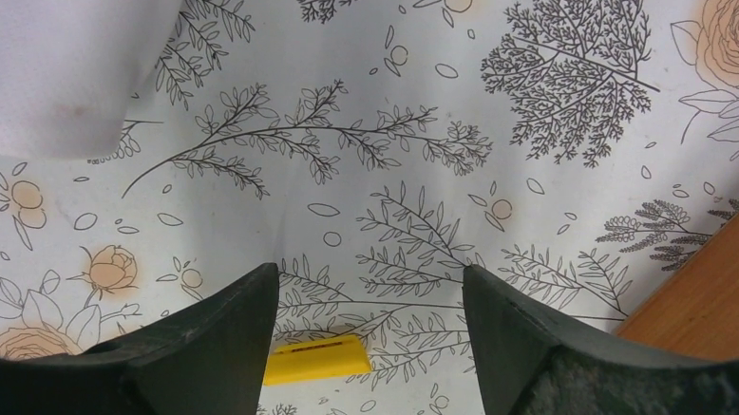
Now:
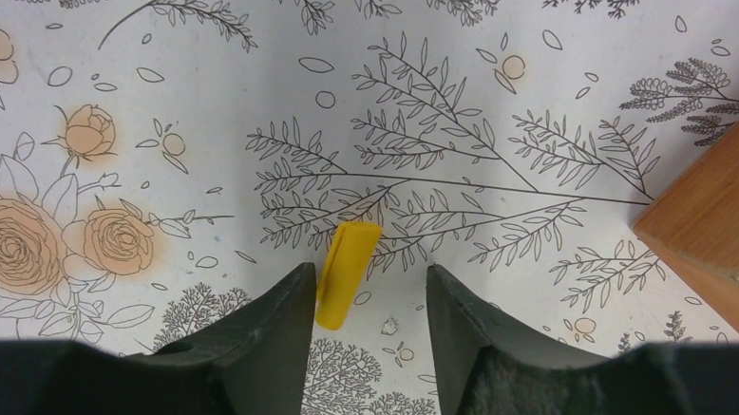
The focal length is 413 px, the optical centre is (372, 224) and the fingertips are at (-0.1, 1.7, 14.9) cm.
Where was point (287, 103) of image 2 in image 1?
[297, 243]
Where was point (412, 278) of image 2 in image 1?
[414, 387]
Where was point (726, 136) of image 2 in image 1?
[688, 263]
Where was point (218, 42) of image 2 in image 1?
[233, 191]
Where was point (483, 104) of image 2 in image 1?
[475, 241]
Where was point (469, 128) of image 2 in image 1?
[463, 261]
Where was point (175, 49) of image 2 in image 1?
[193, 197]
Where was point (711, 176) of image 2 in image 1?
[676, 306]
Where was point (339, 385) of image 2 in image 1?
out of view
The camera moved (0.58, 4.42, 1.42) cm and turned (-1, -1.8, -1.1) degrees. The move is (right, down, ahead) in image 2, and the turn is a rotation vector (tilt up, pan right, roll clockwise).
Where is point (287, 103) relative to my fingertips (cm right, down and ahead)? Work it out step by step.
Match in image 1: (297, 243)
Lens distortion: small
Without the rotation = (297, 243) rotated by (1, 1.8, 1.1) degrees = (310, 234)
Shift in y = 234 - 103 = 131 px
Pixels from centre = 234 - 224 = 10 px
Depth = (focal length * move down - pixels from centre * move ahead) / shift = (413 * 4.42 - 10 * 1.42) / 131 = (1825.46 - 14.2) / 131 = 1811.26 / 131 = 13.8 cm
Right of the camera = (x - centre x) * depth / focal length = (287 - 372) * 13.8 / 413 = -2.8 cm
Down from the camera = (y - centre y) * depth / focal length = (103 - 224) * 13.8 / 413 = -4.0 cm
From the fingertips = (right, down, depth) - fingertips = (-2.8, -4.0, 13.8) - (-0.1, 1.7, 14.9) = (-2.7, -5.7, -1.1) cm
Between the fingers? no
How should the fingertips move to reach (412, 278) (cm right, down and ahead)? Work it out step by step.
Match in image 1: (414, 387)
Lens distortion: small
Without the rotation = (414, 387) rotated by (1, 1.8, 1.1) degrees = (424, 380)
Shift in y = 380 - 278 = 102 px
Pixels from centre = 380 - 224 = 156 px
Depth = (focal length * move down - pixels from centre * move ahead) / shift = (413 * 4.42 - 156 * 1.42) / 102 = (1825.46 - 221.52) / 102 = 1603.94 / 102 = 15.7 cm
Right of the camera = (x - centre x) * depth / focal length = (412 - 372) * 15.7 / 413 = 1.5 cm
Down from the camera = (y - centre y) * depth / focal length = (278 - 224) * 15.7 / 413 = 2.1 cm
From the fingertips = (right, down, depth) - fingertips = (1.5, 2.1, 15.7) - (-0.1, 1.7, 14.9) = (1.6, 0.4, 0.8) cm
Between the fingers? yes
